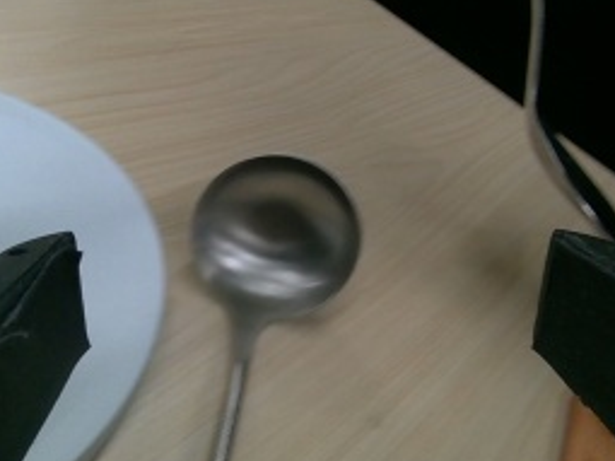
Which of the steel ladle near (273, 230) and point (519, 184) is at the front, depth-wise? Answer: steel ladle near (273, 230)
Which of point (150, 189) and point (449, 218) is at the front, depth-wise? Answer: point (150, 189)
Which of point (483, 365) and point (208, 247) is at the front, depth-wise? Answer: point (208, 247)
Which of point (155, 187) and point (254, 1) is at the front, depth-wise? Answer: point (155, 187)
Measure the steel ladle near (273, 230) to point (155, 187), straight line. Measure in cm. Number only. Answer: 7
